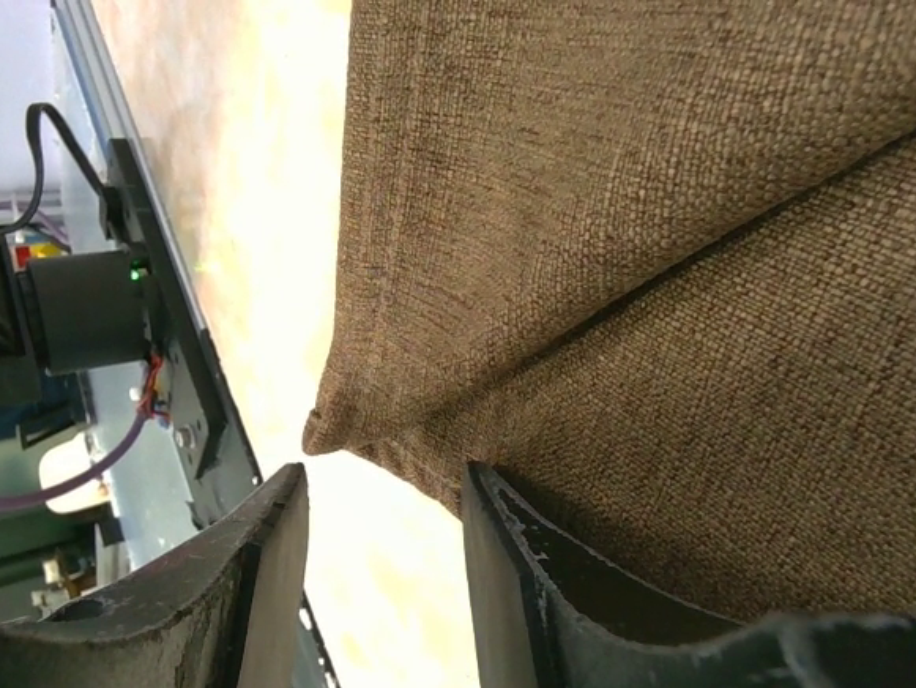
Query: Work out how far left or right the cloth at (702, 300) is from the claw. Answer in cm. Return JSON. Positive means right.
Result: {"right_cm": 5}
